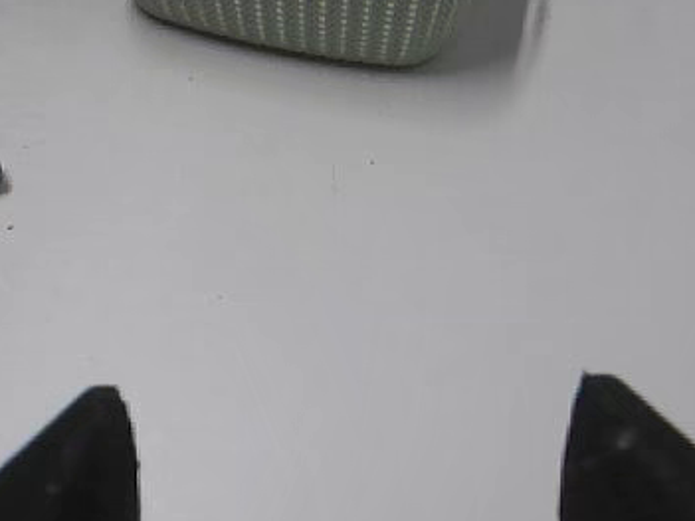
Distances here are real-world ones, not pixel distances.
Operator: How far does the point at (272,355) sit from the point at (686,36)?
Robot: around 30.3 centimetres
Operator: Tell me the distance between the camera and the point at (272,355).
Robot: around 39.9 centimetres
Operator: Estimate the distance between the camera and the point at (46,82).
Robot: around 48.7 centimetres
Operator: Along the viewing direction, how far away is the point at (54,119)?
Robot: around 47.2 centimetres
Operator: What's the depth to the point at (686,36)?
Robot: around 53.3 centimetres
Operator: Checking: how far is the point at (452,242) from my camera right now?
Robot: around 43.9 centimetres
